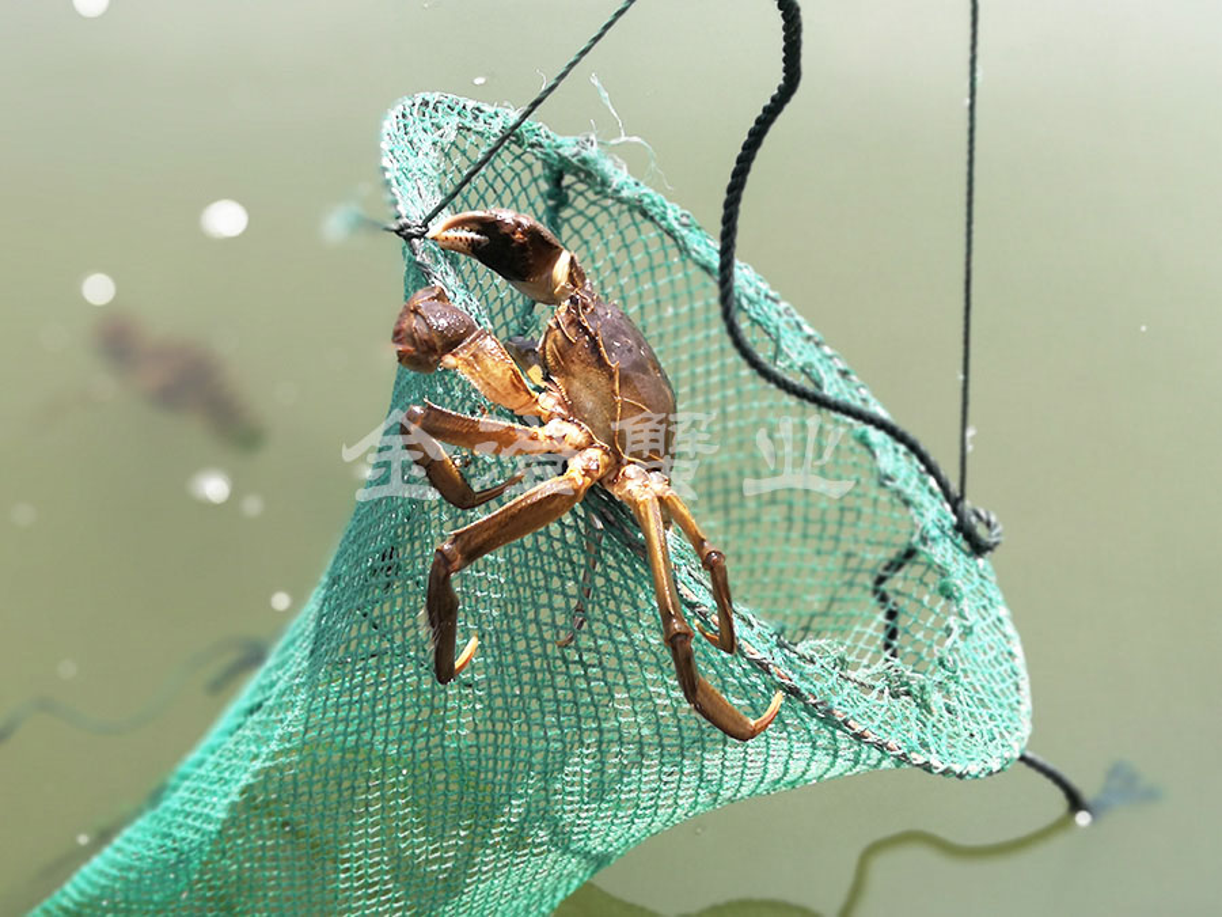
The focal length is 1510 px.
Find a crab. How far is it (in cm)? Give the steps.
Pixel: (568, 429)
Edges: (450, 218), (739, 739)
Size in the image = √((739 − 450)² + (739 − 218)²) = 596 px
True size ≈ 18.0 cm
Depth = focal length × true size ÷ size in the image = 1510 × 18.0 ÷ 596 = 45.6 cm
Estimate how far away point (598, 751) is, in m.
0.471
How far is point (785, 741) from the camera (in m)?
0.465
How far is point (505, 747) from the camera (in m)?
0.483
